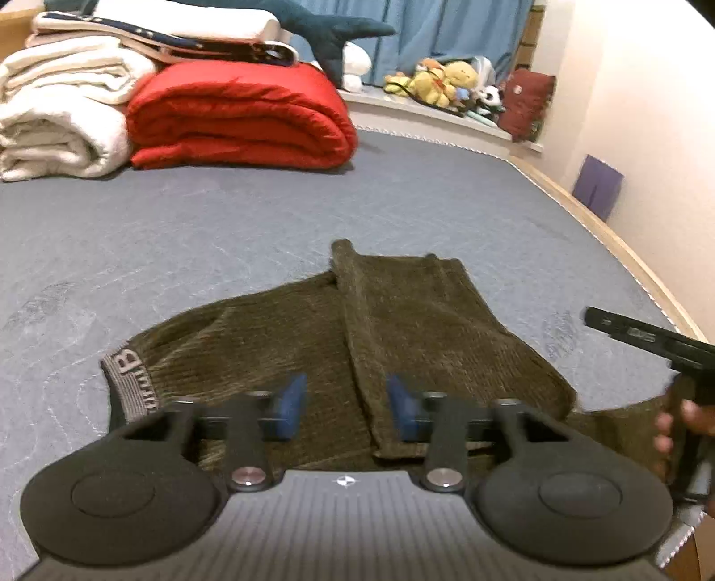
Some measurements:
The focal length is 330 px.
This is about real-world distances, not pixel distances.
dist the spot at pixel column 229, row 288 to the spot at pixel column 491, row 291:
16.9 inches
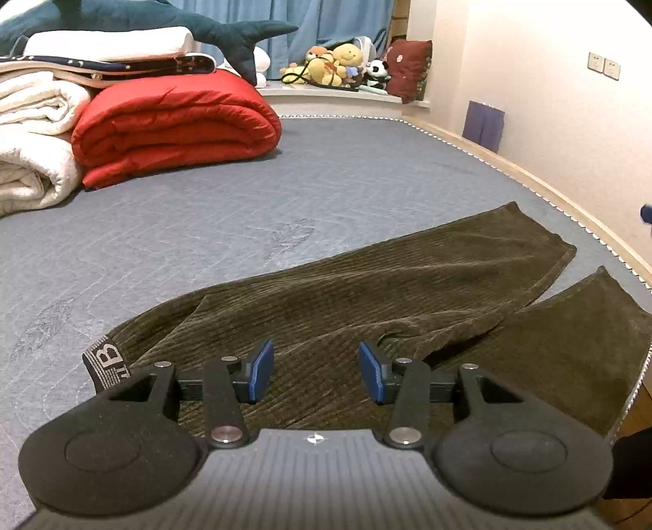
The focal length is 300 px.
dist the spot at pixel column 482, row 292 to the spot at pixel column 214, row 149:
29.2 inches
